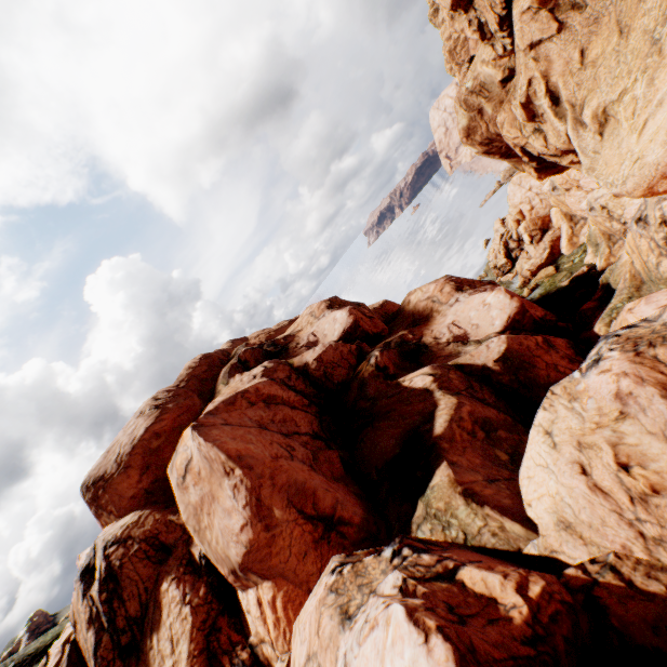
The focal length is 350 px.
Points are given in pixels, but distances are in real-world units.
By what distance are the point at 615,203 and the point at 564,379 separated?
29.8m

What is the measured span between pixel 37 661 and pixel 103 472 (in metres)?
45.3

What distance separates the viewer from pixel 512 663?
6.87 metres

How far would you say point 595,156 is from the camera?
65.9 ft

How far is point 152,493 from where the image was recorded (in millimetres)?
29627

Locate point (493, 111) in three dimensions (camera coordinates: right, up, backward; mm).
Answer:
(16454, 22824, -35832)

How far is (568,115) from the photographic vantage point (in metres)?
20.6

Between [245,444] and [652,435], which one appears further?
[245,444]

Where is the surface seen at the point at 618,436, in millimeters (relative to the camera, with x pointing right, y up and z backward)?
(8593, -3102, -10536)

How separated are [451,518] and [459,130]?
4171cm

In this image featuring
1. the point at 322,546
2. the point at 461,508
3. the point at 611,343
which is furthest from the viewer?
the point at 322,546

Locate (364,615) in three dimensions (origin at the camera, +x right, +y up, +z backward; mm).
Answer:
(853, -7766, -9535)

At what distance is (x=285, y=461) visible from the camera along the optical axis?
21209 millimetres

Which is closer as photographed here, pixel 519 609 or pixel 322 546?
pixel 519 609

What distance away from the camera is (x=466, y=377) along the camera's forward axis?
83.9 ft

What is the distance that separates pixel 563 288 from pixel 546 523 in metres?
37.9

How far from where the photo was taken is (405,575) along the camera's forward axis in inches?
393

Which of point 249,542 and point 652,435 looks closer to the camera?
point 652,435

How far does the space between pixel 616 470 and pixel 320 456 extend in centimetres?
1693

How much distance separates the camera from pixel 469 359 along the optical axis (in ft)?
87.7

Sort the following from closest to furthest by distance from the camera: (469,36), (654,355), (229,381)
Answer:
1. (654,355)
2. (469,36)
3. (229,381)

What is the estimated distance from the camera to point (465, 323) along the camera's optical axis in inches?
1261

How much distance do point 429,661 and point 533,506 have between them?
767 centimetres
